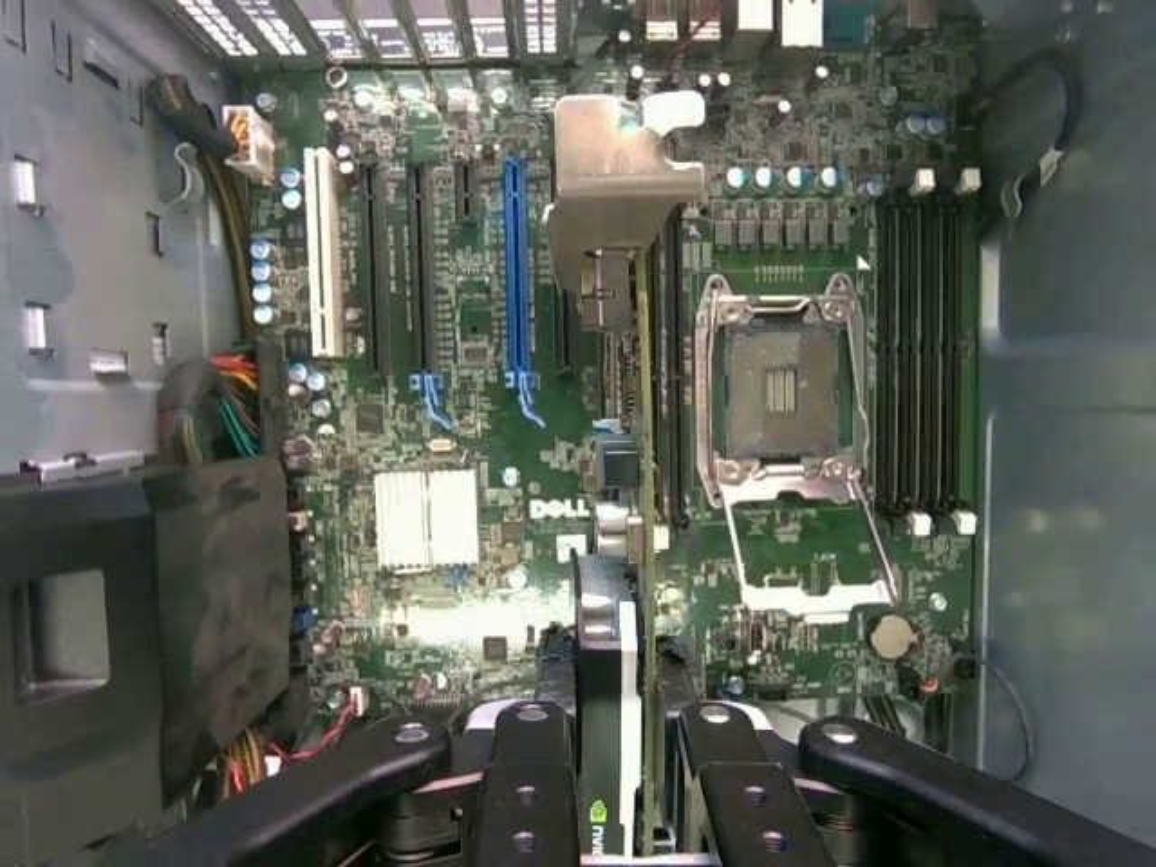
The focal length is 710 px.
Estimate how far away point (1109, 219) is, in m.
0.242
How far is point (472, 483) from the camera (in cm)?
31.0
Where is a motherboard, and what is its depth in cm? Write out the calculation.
Location: (456, 389)
Edges: (287, 381), (971, 355)
Span in pixels = sqrt((971 - 287)**2 + (381 - 355)**2) = 684 px
Actual span ~ 30.3 cm
Distance = focal length * actual span / span in pixels = 710 * 30.3 / 684 = 31.5 cm
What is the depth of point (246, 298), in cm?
30.4
